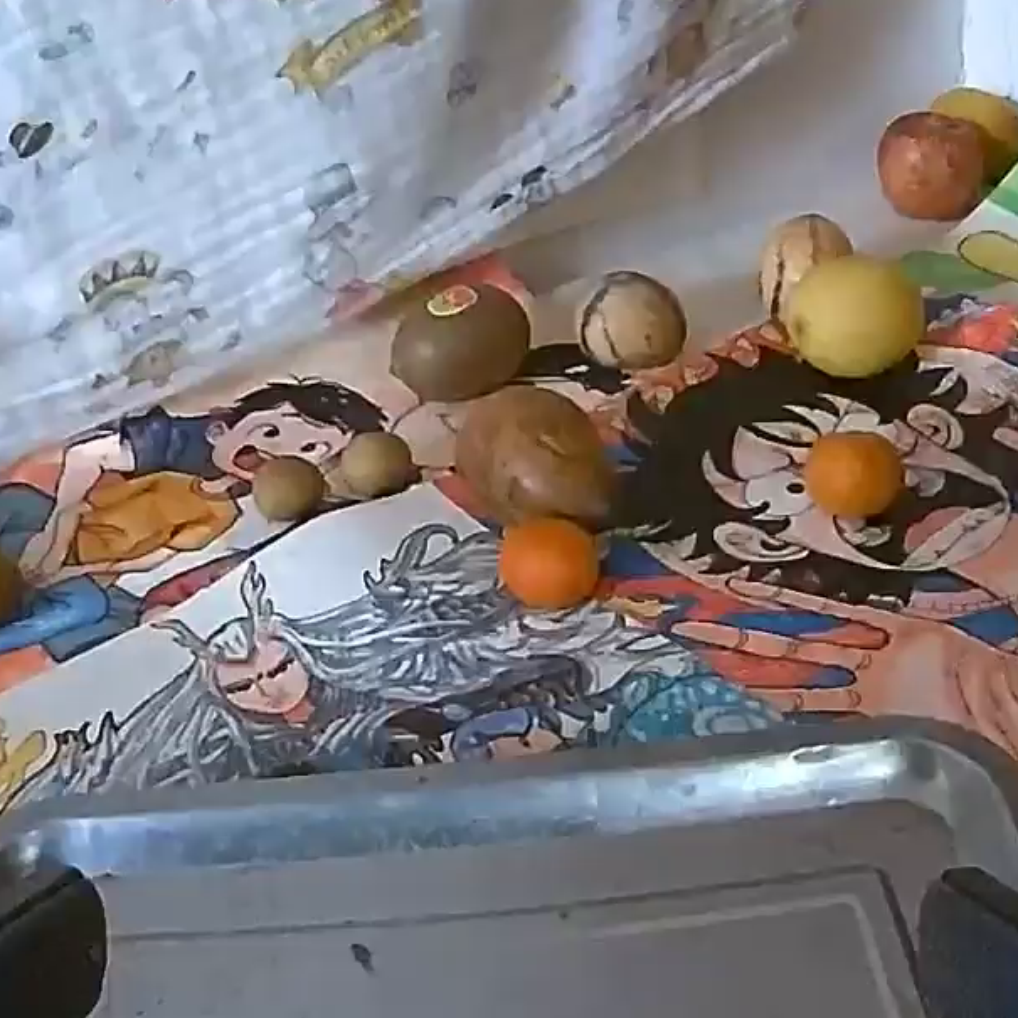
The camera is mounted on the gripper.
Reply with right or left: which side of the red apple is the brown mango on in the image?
Left.
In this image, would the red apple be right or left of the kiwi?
Right.
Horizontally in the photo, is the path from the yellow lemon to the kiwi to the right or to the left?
Left.
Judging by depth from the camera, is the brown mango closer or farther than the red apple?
Closer.
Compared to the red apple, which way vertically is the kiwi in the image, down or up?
Down.
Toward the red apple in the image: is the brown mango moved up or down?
Up.
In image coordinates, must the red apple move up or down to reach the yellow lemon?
Down.
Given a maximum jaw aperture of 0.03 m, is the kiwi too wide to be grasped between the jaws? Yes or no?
Yes.
